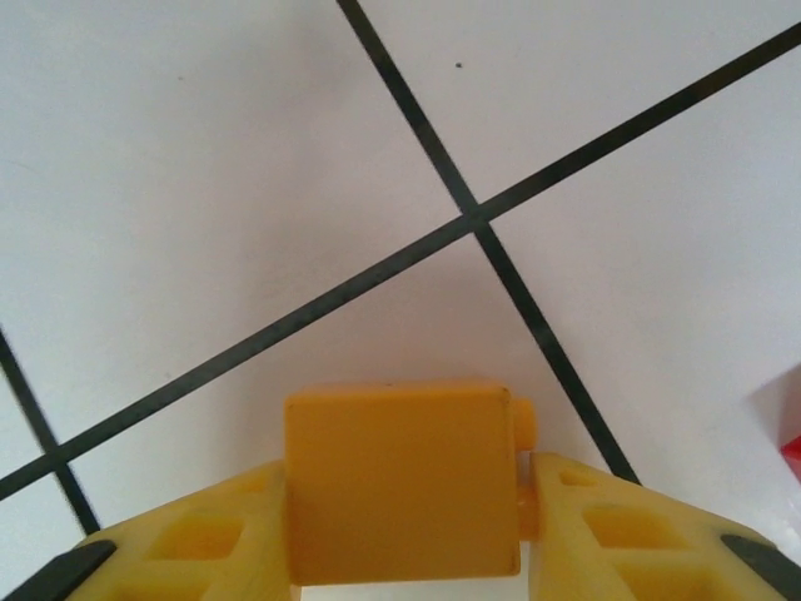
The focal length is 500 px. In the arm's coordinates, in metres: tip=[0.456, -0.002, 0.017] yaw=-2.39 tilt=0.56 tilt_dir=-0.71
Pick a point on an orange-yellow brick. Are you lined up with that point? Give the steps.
Orange-yellow brick: pixel (402, 482)
Spot straight below the gripper: (411, 488)
Error right in the image ≈ 0.000 m
Error up in the image ≈ 0.004 m
Image right, in the arm's axes = (cos(yaw), sin(yaw)) = (cos(-2.39), sin(-2.39)) = (-0.731, -0.683)
Image up, in the arm's axes = (-sin(yaw), cos(yaw)) = (0.683, -0.731)
Move = error right × image right + error up × image up = 0.000 × (-0.731, -0.683) + 0.004 × (0.683, -0.731) = (0.003, -0.003) m
New position = tip + move = (0.456, -0.002) + (0.003, -0.003) = (0.459, -0.005) m
Distance to move = √(0.003² + (-0.003)²) = 0.004 m
Lined up (within 0.02 m)? 0.004 < 0.02, so yes
